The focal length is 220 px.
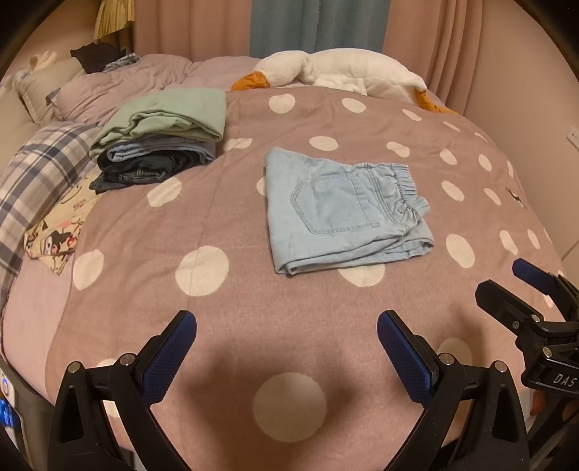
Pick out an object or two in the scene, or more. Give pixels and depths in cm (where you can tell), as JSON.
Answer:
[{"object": "bed", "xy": [224, 319], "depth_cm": 21.6}, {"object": "plaid pillow", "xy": [32, 174]}, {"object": "cartoon-print cloth", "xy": [58, 232]}, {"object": "light blue pants", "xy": [344, 214], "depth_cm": 28.8}, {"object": "curtains", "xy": [315, 25]}, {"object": "white plush goose", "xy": [336, 71], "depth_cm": 59.3}]

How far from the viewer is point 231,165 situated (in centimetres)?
38.5

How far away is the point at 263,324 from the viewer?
215 mm

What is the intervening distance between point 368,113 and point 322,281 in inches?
19.57

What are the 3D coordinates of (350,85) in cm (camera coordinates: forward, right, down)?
(54.1, 19.3, -50.6)

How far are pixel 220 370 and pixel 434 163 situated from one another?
622 millimetres

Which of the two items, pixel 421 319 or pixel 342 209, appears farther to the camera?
pixel 342 209

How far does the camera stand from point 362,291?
242mm

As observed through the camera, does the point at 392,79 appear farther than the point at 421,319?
Yes

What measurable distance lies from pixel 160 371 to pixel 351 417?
0.178 meters

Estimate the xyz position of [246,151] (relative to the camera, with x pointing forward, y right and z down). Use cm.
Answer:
(41.7, -8.5, -19.4)

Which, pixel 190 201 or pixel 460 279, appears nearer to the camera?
pixel 460 279

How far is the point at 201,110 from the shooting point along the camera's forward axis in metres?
0.319

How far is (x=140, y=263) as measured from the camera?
0.816 ft

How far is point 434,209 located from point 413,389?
38.2 cm

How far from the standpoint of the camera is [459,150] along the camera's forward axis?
19.58 inches

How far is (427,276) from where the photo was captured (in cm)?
25.7

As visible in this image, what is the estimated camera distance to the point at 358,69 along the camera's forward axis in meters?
0.552
